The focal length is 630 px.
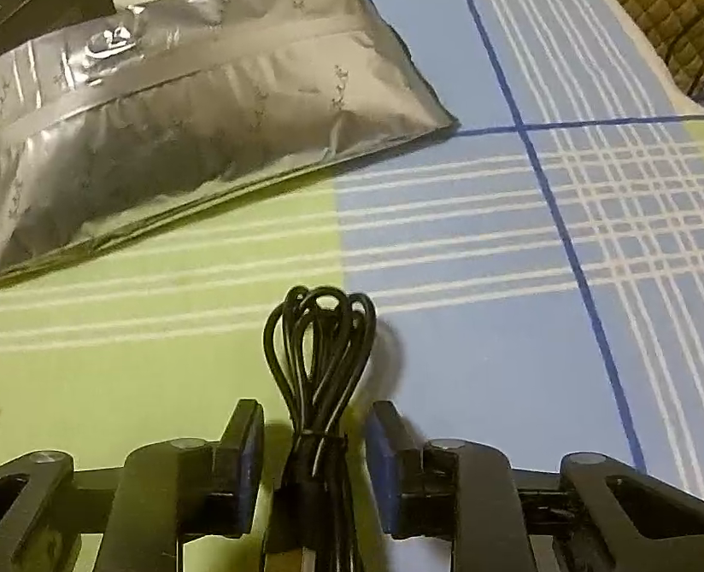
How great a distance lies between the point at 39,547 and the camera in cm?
6.8

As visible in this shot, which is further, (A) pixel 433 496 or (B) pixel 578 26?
(B) pixel 578 26

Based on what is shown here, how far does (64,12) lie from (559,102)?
0.242 meters

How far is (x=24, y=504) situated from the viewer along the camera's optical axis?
2.83 inches

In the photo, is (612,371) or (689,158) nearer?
(612,371)

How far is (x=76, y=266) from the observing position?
22.1cm

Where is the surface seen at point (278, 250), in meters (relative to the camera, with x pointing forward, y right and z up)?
(0.218, -0.025, 0.012)

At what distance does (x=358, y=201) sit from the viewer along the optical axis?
0.228m

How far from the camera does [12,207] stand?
0.207 m

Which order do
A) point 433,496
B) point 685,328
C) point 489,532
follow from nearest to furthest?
1. point 489,532
2. point 433,496
3. point 685,328

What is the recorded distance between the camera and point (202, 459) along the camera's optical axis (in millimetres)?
97

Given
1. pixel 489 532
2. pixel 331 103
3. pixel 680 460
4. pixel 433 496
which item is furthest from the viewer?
pixel 331 103

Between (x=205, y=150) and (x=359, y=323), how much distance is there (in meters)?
0.089

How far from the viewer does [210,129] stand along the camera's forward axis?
20.8 cm

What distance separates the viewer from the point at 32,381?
0.194 metres

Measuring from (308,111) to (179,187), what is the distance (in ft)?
0.169

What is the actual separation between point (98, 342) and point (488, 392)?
0.126m

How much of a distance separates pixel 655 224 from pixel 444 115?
90 millimetres

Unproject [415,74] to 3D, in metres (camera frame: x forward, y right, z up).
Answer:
(0.238, 0.025, 0.082)

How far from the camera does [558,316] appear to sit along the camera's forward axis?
0.196m

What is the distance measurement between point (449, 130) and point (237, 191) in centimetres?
8.8

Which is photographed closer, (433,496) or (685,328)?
(433,496)

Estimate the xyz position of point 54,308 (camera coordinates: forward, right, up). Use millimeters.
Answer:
(211, -106, -9)
